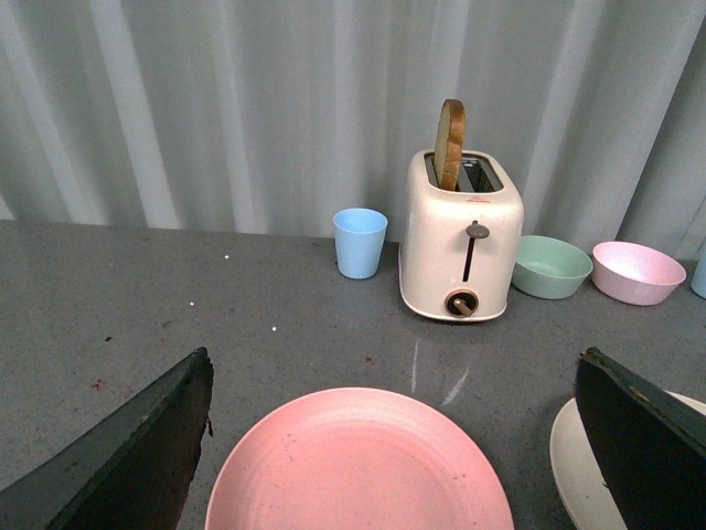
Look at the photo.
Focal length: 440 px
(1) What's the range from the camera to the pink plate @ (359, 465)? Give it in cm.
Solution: 39 centimetres
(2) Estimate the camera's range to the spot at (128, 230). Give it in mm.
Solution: 742 millimetres
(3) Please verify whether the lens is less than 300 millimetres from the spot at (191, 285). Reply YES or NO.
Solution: NO
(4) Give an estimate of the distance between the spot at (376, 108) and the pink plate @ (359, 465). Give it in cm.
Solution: 48 centimetres
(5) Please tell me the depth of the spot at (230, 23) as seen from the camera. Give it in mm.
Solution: 569 millimetres
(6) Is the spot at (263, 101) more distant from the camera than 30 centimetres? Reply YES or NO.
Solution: YES
